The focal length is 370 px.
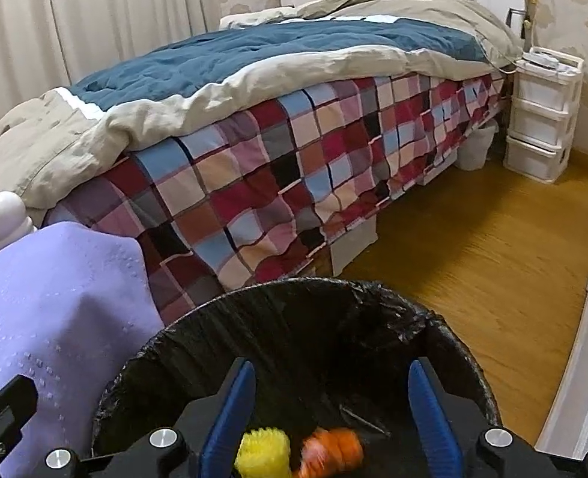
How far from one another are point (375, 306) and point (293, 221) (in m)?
0.45

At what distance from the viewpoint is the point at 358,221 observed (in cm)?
86.2

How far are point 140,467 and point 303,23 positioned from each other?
1655 mm

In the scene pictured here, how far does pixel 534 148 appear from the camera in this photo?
4.272 feet

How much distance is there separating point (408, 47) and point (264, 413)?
0.87m

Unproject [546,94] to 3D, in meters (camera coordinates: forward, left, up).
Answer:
(1.170, -1.003, 0.624)

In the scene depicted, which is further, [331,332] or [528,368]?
[528,368]

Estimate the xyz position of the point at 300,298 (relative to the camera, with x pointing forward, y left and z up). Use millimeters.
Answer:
(305, -5, -49)

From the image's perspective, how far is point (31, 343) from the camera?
193 millimetres

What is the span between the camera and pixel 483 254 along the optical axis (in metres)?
1.08

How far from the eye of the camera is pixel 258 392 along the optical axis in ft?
1.01

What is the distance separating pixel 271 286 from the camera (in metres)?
0.31

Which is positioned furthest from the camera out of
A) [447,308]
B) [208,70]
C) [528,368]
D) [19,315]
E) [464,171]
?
[464,171]

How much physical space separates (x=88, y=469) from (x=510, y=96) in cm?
174.2

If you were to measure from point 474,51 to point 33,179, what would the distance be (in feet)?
4.06

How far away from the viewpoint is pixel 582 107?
1.29 metres

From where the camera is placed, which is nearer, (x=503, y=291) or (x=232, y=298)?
(x=232, y=298)

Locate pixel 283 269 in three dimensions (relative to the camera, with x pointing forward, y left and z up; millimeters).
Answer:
(722, 21, -58)

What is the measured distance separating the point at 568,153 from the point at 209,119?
5.490ft

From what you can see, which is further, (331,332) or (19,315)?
(331,332)

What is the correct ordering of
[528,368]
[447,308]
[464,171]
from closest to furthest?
[528,368] < [447,308] < [464,171]

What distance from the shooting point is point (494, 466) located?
0.187 feet

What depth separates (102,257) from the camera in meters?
0.31
